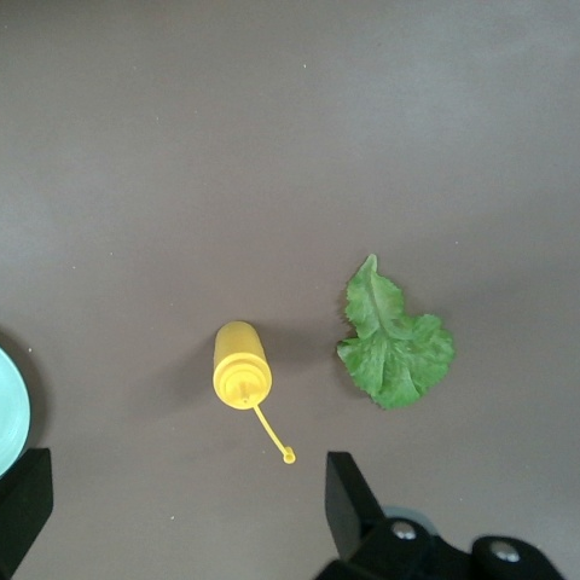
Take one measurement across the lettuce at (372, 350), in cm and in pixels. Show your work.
Actual size ≈ 8.9 cm
Edge pixels: (349, 374), (408, 314)
Size in pixels = √((408 - 349)² + (374 - 314)²) = 84 px
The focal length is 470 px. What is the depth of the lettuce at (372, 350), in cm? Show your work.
Depth = focal length × actual size / size in pixels = 470 × 8.9 / 84 = 49.8 cm
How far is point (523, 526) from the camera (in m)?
0.56
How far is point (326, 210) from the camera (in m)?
0.50
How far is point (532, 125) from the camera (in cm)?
48.3
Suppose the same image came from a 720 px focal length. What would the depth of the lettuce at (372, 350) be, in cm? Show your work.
Depth = focal length × actual size / size in pixels = 720 × 8.9 / 84 = 76.3 cm
